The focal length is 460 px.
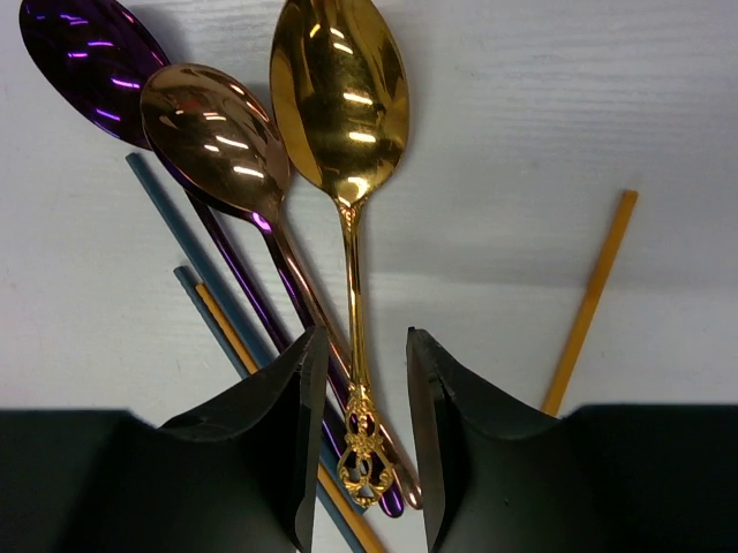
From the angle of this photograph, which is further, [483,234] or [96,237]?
[96,237]

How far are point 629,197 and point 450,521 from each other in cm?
12.6

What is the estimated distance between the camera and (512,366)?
0.586 feet

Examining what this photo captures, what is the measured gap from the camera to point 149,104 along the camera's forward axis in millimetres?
128

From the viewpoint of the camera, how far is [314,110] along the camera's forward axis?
0.133m

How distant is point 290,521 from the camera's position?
7.5 cm

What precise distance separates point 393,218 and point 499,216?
0.120 feet

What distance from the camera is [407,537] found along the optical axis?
22.4 cm

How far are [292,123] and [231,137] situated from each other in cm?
1.9

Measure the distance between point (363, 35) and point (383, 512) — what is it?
0.205m

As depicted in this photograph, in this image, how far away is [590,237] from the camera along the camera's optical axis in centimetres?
15.5

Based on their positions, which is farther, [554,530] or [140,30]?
[140,30]

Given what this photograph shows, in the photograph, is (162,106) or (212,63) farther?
(212,63)

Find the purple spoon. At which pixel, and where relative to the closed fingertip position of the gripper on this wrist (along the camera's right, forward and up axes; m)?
[81, 52], offset (-0.084, -0.017, 0.086)

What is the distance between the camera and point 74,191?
17.4 cm

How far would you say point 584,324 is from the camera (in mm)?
166

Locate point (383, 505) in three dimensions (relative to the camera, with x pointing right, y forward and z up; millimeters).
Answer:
(9, 211, -108)

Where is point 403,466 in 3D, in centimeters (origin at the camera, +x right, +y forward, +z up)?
(1.7, 20.4, -8.6)
